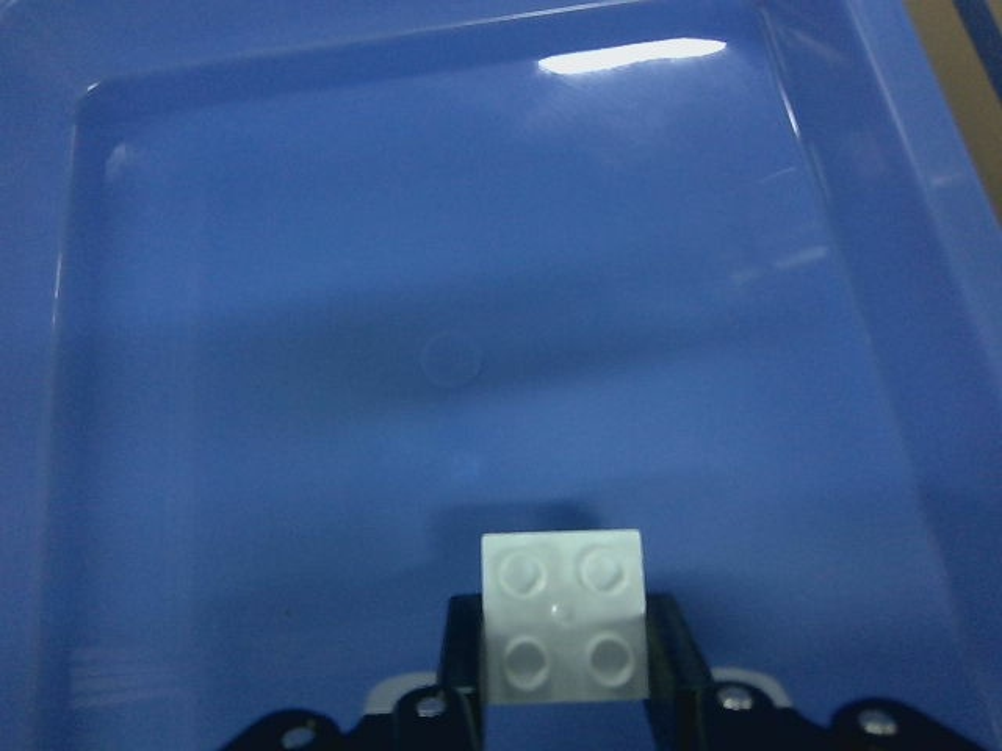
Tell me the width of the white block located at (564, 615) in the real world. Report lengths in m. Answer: 0.031 metres.
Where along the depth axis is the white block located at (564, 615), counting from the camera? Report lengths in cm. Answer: 14.0 centimetres.
